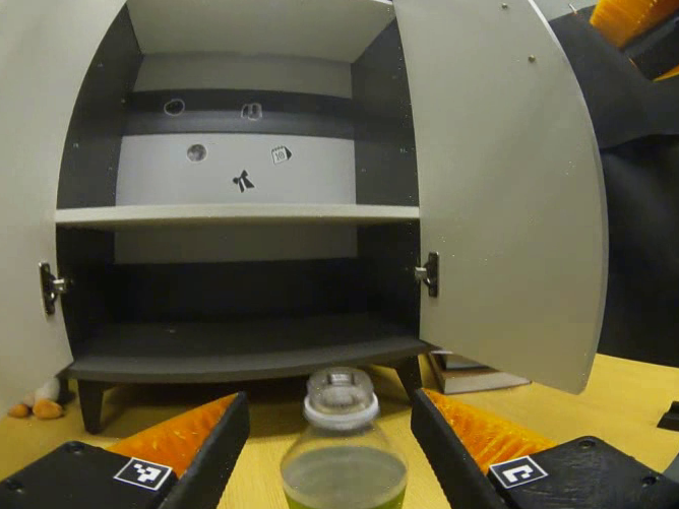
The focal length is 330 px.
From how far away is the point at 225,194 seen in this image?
57.6cm

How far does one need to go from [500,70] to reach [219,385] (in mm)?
650

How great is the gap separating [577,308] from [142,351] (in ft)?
1.594

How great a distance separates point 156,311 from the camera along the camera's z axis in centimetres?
53.4

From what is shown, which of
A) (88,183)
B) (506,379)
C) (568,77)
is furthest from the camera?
(506,379)

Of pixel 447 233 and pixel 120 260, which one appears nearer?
pixel 447 233

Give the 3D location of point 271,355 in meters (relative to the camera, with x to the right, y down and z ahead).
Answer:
(-0.085, 0.144, 0.393)

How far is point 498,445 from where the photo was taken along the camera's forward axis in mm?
86

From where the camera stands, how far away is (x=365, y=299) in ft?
1.996

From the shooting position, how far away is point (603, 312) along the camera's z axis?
190 mm

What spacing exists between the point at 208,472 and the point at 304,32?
27.86 inches

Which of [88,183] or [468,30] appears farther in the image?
[88,183]

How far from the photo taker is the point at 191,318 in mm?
554

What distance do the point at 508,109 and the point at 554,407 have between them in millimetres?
466

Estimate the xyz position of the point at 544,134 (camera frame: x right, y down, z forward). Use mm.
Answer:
(175, -116, 223)

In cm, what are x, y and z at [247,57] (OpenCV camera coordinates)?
(-19.4, -47.3, 55.7)

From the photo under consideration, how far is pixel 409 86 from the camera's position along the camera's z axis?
1.385 ft

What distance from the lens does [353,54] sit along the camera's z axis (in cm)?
58.9

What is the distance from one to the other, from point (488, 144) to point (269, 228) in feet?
1.390

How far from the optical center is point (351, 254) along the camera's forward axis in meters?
0.669

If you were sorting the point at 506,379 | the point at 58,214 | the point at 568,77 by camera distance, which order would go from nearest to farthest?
the point at 568,77, the point at 58,214, the point at 506,379

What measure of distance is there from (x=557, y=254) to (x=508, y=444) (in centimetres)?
19.9

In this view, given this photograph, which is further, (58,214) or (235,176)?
(235,176)
